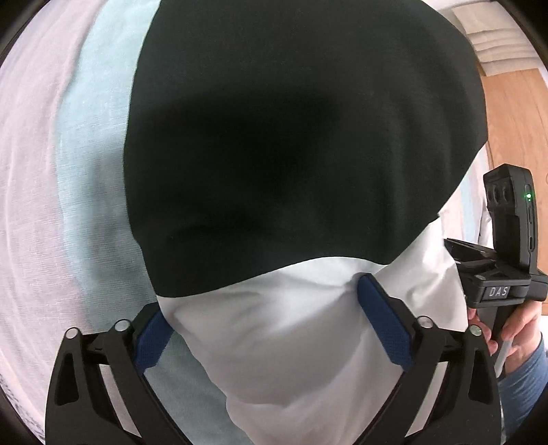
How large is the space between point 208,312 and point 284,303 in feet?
0.130

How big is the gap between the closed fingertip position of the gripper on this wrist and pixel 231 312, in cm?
4.0

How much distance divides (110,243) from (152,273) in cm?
4.5

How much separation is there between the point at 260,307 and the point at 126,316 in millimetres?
93

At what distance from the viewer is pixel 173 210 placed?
87 millimetres

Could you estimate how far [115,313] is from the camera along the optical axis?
10.3cm

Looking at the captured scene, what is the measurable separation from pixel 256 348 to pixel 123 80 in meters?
0.200

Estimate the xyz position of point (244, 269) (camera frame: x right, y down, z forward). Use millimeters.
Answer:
(-13, 20, 97)

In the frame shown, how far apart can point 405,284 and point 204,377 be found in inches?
6.55

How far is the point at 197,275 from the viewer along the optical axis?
3.61 inches

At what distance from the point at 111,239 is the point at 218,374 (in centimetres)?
10.2

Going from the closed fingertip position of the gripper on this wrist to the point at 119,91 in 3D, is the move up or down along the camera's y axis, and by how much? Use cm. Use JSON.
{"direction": "up", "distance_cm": 13.3}

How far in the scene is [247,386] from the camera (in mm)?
94

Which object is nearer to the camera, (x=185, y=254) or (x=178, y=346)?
(x=185, y=254)

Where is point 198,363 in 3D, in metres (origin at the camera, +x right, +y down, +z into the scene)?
(-0.054, 0.101, 0.126)

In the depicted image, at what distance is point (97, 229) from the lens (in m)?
0.098

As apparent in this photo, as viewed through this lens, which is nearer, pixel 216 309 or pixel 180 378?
pixel 216 309

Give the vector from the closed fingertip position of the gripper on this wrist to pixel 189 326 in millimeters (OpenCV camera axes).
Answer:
(-42, 16, -38)

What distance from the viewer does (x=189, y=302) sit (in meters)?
0.095

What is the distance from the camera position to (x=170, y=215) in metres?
0.087

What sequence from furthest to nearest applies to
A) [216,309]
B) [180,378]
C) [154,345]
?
[180,378] → [216,309] → [154,345]

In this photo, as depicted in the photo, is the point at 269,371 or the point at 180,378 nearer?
the point at 269,371

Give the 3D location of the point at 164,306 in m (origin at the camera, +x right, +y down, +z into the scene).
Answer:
(-0.053, 0.040, 0.090)

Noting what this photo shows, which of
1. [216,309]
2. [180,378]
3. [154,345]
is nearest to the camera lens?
[154,345]

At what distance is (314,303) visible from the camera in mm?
112

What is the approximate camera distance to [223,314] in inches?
3.78
